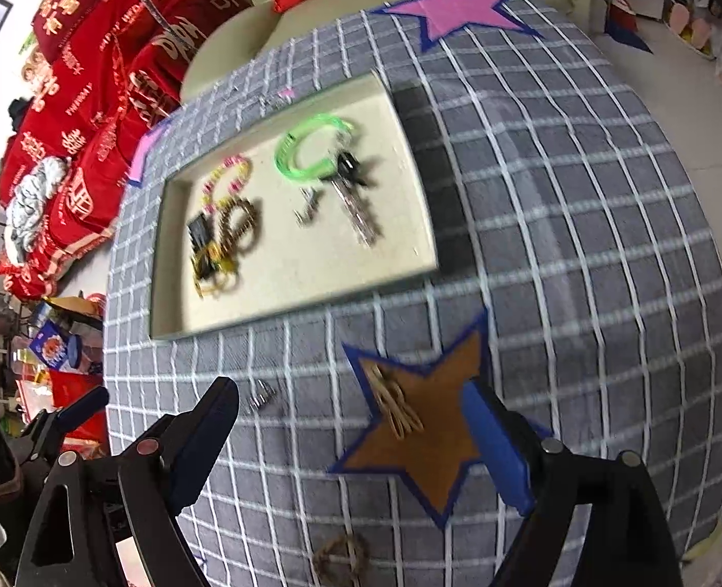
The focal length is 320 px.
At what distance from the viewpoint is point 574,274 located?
18.6cm

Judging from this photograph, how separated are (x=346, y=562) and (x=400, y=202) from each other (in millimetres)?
305

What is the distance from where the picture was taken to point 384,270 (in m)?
0.236

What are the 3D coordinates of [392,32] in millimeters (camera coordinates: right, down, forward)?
(45, -333, 299)

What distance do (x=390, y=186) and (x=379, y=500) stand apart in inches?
9.77

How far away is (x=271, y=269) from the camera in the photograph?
272 mm

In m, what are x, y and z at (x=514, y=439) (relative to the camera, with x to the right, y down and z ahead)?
(0.044, 0.041, 0.074)

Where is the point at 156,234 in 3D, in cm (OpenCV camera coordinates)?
(-23.9, -7.0, 31.0)

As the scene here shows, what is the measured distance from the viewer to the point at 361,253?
24.5cm

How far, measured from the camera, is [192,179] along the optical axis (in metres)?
0.346

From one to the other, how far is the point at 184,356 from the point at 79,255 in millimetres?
1791

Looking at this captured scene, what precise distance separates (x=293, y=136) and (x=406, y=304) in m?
0.208

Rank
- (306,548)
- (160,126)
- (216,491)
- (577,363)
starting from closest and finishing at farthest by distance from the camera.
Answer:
(577,363)
(306,548)
(216,491)
(160,126)

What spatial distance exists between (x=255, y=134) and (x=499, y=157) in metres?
0.251

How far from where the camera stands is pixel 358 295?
22.3cm

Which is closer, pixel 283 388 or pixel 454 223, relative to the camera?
pixel 454 223

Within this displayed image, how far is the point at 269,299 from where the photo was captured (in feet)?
0.875

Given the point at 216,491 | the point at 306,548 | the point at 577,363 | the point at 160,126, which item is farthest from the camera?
the point at 160,126

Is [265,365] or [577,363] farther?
[265,365]

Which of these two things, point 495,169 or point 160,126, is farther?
point 160,126

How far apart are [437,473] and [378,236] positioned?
0.183 m

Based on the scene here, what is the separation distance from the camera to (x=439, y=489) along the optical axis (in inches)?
7.38

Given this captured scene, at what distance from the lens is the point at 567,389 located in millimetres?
173
